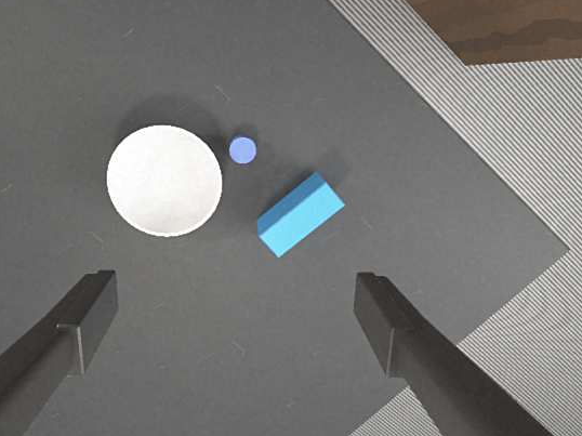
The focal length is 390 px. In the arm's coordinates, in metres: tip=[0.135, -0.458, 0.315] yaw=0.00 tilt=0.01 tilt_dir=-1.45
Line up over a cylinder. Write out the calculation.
Cylinder: pixel (242, 149)
Where the gripper would land: (237, 146)
Error right in the picture: about 0.006 m
Error up in the picture: about -0.004 m
Picture right, in the arm's axes = (cos(yaw), sin(yaw)) = (cos(0.00), sin(0.00)) = (1.000, 0.000)
Picture up, in the arm's axes = (-sin(yaw), cos(yaw)) = (0.000, 1.000)
Move = error right * picture right + error up * picture up = 0.006 * (1.000, 0.000) + (-0.004) * (0.000, 1.000) = (0.006, -0.004) m
Goal = tip + move = (0.135, -0.458) + (0.006, -0.004) = (0.141, -0.462) m
Distance to move = sqrt(0.006^2 + (-0.004)^2) = 0.007 m
Lined up before the move (within 0.02 m)? 0.007 < 0.02, so yes
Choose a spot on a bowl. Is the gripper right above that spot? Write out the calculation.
Bowl: pixel (164, 181)
Where the gripper would land: (237, 146)
Error right in the picture: about -0.083 m
Error up in the picture: about -0.044 m
Picture right, in the arm's axes = (cos(yaw), sin(yaw)) = (cos(0.00), sin(0.00)) = (1.000, 0.000)
Picture up, in the arm's axes = (-sin(yaw), cos(yaw)) = (0.000, 1.000)
Move = error right * picture right + error up * picture up = -0.083 * (1.000, 0.000) + (-0.044) * (0.000, 1.000) = (-0.083, -0.044) m
Goal = tip + move = (0.135, -0.458) + (-0.083, -0.044) = (0.052, -0.502) m
Distance to move = sqrt((-0.083)^2 + (-0.044)^2) = 0.094 m
Lined up (within 0.02 m)? 0.094 >= 0.02, so no
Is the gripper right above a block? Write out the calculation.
Block: pixel (298, 214)
Where the gripper would land: (237, 146)
Error right in the picture: about 0.064 m
Error up in the picture: about -0.067 m
Picture right, in the arm's axes = (cos(yaw), sin(yaw)) = (cos(0.00), sin(0.00)) = (1.000, 0.000)
Picture up, in the arm's axes = (-sin(yaw), cos(yaw)) = (0.000, 1.000)
Move = error right * picture right + error up * picture up = 0.064 * (1.000, 0.000) + (-0.067) * (0.000, 1.000) = (0.064, -0.067) m
Goal = tip + move = (0.135, -0.458) + (0.064, -0.067) = (0.199, -0.525) m
Distance to move = sqrt(0.064^2 + (-0.067)^2) = 0.093 m
Lined up (within 0.02 m)? 0.093 >= 0.02, so no
